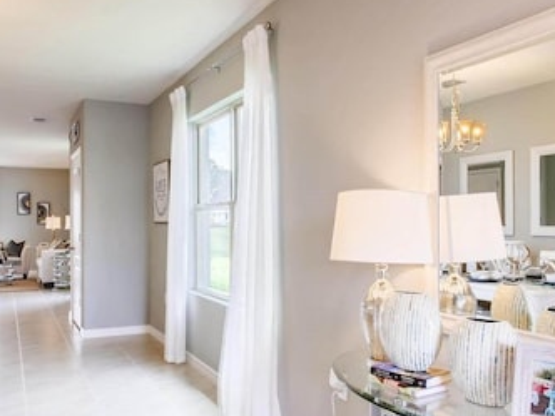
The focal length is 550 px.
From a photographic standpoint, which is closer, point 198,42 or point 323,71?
point 323,71

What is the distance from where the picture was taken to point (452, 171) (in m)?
2.00

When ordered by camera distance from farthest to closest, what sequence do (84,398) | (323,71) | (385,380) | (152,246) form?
(152,246), (84,398), (323,71), (385,380)

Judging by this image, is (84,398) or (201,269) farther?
(201,269)

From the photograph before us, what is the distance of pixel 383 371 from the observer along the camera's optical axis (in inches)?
69.0

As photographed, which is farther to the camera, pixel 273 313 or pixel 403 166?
pixel 273 313

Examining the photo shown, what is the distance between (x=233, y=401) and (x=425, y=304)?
1.94 meters

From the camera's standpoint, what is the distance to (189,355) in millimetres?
4888

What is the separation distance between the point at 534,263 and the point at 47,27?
3432mm

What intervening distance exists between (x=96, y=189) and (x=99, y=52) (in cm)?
208

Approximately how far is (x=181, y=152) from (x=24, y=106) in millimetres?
2612

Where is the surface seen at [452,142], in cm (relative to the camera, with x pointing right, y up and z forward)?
(63, 23, 202)

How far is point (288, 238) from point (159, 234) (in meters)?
2.95

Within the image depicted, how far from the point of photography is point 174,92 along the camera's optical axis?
16.1 ft

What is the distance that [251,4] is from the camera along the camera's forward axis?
136 inches

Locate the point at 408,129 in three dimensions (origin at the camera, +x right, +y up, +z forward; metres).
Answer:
(0.53, 0.32, 2.25)

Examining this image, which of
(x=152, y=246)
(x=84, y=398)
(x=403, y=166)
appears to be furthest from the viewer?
(x=152, y=246)

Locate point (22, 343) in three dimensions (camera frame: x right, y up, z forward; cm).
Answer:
(-265, -141, 562)

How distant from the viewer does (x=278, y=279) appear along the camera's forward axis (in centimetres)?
320

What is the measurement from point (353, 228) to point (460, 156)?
454mm

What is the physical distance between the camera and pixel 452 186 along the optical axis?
6.54 ft

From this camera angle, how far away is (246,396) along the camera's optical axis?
3298 millimetres

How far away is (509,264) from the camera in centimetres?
178
